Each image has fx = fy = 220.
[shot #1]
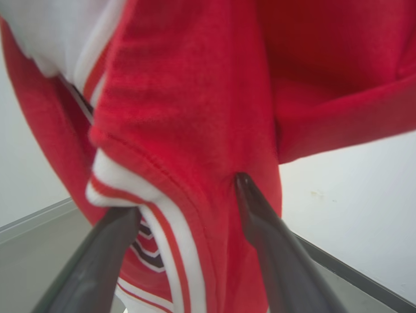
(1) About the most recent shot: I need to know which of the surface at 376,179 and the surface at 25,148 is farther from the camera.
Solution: The surface at 25,148.
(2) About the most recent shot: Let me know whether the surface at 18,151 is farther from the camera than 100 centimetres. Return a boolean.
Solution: False
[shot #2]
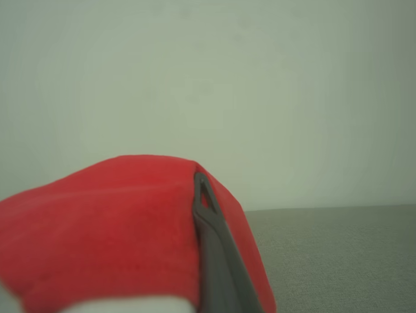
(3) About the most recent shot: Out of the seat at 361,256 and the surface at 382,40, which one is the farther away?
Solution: The surface at 382,40.
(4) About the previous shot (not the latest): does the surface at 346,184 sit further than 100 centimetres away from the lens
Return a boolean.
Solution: False
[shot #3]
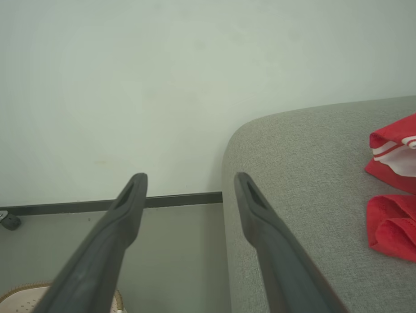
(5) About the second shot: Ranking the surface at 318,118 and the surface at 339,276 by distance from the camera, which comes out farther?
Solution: The surface at 318,118.
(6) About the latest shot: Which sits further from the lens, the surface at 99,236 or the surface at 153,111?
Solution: The surface at 153,111.
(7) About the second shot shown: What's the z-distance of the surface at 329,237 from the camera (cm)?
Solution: About 45.2 centimetres.
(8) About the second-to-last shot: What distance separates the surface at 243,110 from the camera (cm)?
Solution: About 55.1 centimetres.
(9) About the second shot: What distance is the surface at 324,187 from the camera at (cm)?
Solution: About 60.2 centimetres.
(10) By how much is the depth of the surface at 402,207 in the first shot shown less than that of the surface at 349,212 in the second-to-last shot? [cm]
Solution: 12.8 centimetres.
